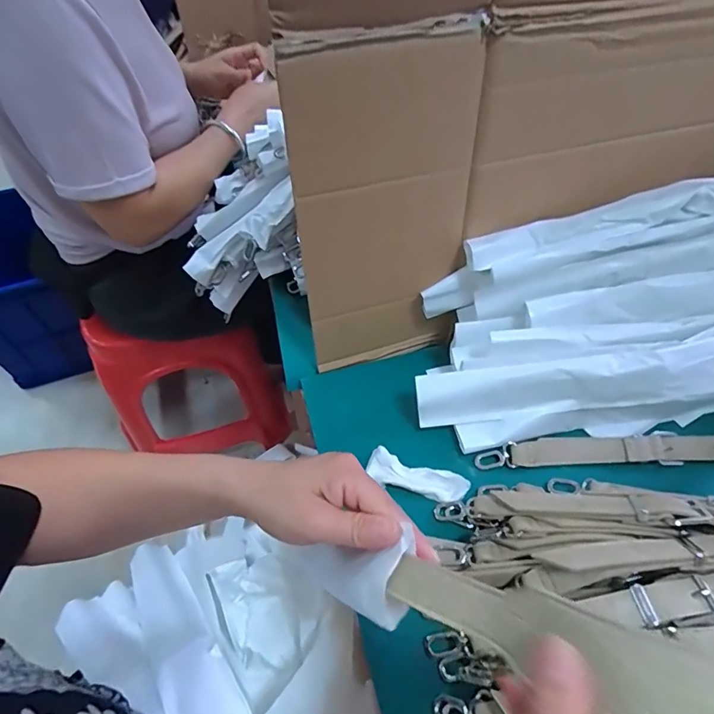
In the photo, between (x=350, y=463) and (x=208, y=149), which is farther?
(x=208, y=149)

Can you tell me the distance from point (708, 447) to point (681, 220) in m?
0.229

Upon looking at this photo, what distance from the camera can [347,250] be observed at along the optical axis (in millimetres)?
436

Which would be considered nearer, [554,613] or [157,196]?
[554,613]

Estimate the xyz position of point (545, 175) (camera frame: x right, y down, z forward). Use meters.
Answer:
(0.188, -0.182, 0.455)

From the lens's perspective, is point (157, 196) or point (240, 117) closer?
point (157, 196)

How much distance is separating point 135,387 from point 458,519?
817mm

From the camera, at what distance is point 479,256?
0.453 metres

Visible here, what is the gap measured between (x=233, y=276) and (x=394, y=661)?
1.568 ft

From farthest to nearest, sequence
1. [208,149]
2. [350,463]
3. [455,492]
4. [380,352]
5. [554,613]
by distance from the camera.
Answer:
[208,149]
[380,352]
[455,492]
[350,463]
[554,613]

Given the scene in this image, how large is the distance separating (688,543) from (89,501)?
17.49 inches

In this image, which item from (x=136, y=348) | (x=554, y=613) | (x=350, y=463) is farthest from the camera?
(x=136, y=348)

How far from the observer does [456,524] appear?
0.424 m

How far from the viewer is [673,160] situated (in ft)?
1.633

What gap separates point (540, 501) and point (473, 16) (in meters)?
0.392

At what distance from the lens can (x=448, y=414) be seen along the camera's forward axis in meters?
0.466

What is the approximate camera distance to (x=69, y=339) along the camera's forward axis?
1.329 metres

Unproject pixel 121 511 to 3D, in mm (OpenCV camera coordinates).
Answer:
(-165, 109, 318)

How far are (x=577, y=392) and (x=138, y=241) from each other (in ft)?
1.942

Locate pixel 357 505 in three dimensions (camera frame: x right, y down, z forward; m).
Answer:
(0.000, 0.094, 0.288)

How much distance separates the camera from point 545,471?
45.4 cm

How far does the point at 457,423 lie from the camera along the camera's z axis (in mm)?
467

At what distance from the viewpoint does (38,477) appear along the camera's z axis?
325mm
